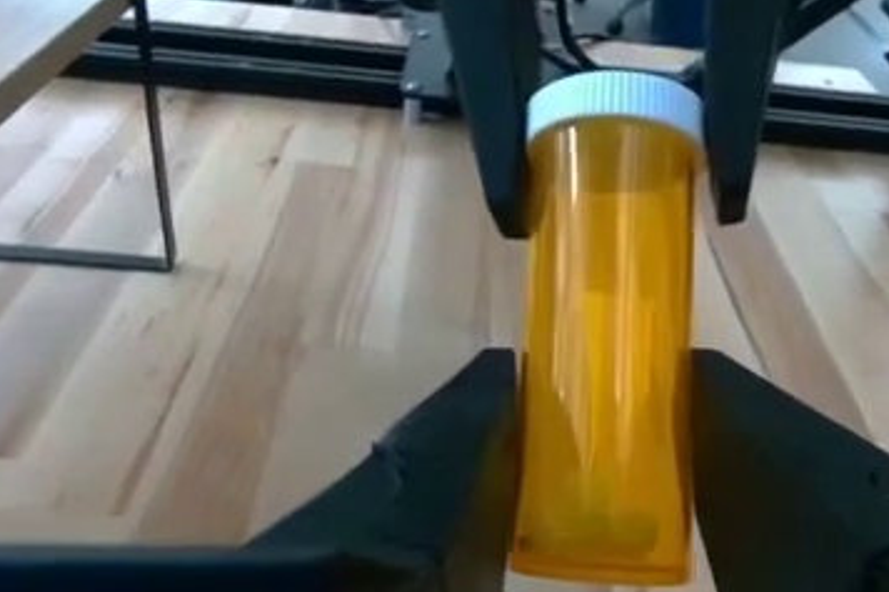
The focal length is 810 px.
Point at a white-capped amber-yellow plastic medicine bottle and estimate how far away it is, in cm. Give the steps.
Location: (615, 118)
Edges: (599, 580), (621, 73)
Size in pixels = √((621 - 599)² + (580 - 73)²) = 507 px
Actual size ≈ 6.3 cm
Depth = focal length · actual size / size in pixels = 810 · 6.3 / 507 = 10.1 cm
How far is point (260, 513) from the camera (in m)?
0.30
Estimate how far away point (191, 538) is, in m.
0.28
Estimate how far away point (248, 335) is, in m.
0.37
